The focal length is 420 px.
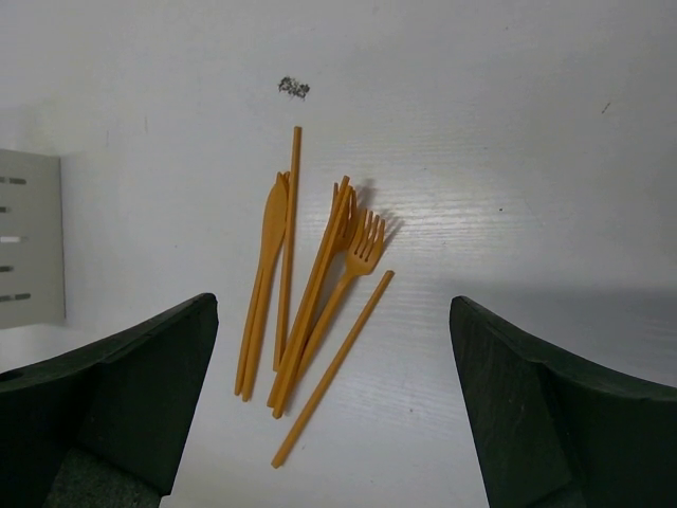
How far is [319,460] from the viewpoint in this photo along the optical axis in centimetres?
31.0

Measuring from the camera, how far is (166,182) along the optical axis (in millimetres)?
383

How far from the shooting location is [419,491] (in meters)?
0.27

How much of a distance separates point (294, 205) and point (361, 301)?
0.09 meters

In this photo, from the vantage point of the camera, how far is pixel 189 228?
370 mm

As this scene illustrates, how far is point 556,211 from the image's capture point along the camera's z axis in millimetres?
226

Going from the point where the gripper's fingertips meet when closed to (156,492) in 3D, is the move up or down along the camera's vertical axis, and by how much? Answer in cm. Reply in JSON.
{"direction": "down", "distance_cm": 4.2}

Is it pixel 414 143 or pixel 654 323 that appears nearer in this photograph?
pixel 654 323

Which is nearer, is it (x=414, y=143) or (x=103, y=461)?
(x=103, y=461)

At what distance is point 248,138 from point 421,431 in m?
0.25

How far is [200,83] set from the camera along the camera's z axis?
357 millimetres

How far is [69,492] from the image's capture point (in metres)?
0.07

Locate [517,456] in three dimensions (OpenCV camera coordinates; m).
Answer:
(0.037, 0.045, 0.090)

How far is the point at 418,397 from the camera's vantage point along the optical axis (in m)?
0.27

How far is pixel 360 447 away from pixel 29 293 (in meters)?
0.40

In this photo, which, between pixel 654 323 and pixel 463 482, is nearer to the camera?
pixel 654 323

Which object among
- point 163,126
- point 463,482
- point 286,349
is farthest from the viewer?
point 163,126

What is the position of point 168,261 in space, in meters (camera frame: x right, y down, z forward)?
(-0.167, 0.010, 0.386)

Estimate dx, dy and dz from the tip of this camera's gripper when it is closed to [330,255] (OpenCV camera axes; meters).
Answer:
(-0.006, -0.016, 0.137)

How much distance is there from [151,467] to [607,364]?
218 millimetres

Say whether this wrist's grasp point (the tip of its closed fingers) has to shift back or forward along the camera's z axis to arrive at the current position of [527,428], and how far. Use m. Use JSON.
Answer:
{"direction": "back", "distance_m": 0.064}

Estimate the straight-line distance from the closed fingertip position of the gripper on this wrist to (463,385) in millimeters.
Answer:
52

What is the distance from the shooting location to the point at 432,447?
0.27 m

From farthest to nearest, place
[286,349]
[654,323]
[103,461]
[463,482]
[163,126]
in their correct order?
[163,126]
[286,349]
[463,482]
[654,323]
[103,461]

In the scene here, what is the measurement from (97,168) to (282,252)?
26.2 cm

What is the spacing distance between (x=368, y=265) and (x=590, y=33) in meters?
0.18

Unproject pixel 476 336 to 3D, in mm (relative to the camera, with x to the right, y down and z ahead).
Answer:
(37, 24, 119)
